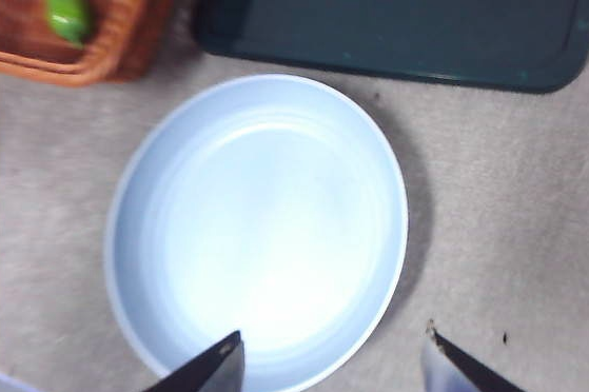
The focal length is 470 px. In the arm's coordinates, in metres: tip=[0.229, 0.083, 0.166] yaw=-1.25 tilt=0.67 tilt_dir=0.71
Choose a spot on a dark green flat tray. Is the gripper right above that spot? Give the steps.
Dark green flat tray: at (399, 43)
Spot straight below the gripper: (412, 368)
Offset right in the picture ≈ 0.000 m
Offset up in the picture ≈ 0.198 m
Picture right, in the arm's axes = (cos(yaw), sin(yaw)) = (cos(-1.25), sin(-1.25)) = (0.315, -0.949)
Picture up, in the arm's axes = (-sin(yaw), cos(yaw)) = (0.949, 0.315)
Move = offset right · picture right + offset up · picture up = 0.000 · (0.315, -0.949) + 0.198 · (0.949, 0.315) = (0.188, 0.062) m
New position = tip + move = (0.229, 0.083) + (0.188, 0.062) = (0.417, 0.145) m
Length of the move = √(0.188² + 0.062²) = 0.198 m
Lined up (within 0.02 m)? 0.198 ≥ 0.02, so no
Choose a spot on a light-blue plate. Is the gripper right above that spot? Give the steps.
Light-blue plate: at (257, 226)
Spot straight below the gripper: (412, 368)
Offset right in the picture ≈ -0.099 m
Offset up in the picture ≈ 0.090 m
Picture right, in the arm's axes = (cos(yaw), sin(yaw)) = (cos(-1.25), sin(-1.25)) = (0.315, -0.949)
Picture up, in the arm's axes = (-sin(yaw), cos(yaw)) = (0.949, 0.315)
Move = offset right · picture right + offset up · picture up = -0.099 · (0.315, -0.949) + 0.090 · (0.949, 0.315) = (0.054, 0.122) m
New position = tip + move = (0.229, 0.083) + (0.054, 0.122) = (0.283, 0.205) m
Length of the move = √(0.054² + 0.122²) = 0.133 m
Lined up (within 0.02 m)? 0.133 ≥ 0.02, so no
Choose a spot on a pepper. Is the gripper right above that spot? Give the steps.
Pepper: at (67, 17)
Spot straight below the gripper: (412, 368)
Offset right in the picture ≈ -0.237 m
Offset up in the picture ≈ 0.247 m
Picture right, in the arm's axes = (cos(yaw), sin(yaw)) = (cos(-1.25), sin(-1.25)) = (0.315, -0.949)
Picture up, in the arm's axes = (-sin(yaw), cos(yaw)) = (0.949, 0.315)
Move = offset right · picture right + offset up · picture up = -0.237 · (0.315, -0.949) + 0.247 · (0.949, 0.315) = (0.160, 0.303) m
New position = tip + move = (0.229, 0.083) + (0.160, 0.303) = (0.389, 0.386) m
Length of the move = √(0.160² + 0.303²) = 0.343 m
Lined up (within 0.02 m)? 0.343 ≥ 0.02, so no
